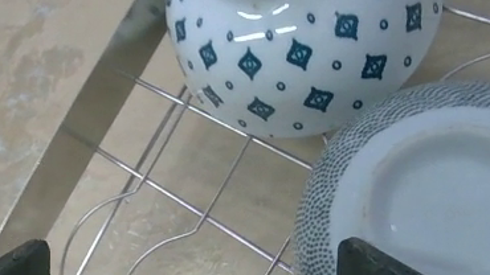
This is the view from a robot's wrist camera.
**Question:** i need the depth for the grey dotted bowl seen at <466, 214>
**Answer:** 13.6 centimetres

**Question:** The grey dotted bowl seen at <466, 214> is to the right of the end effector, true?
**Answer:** yes

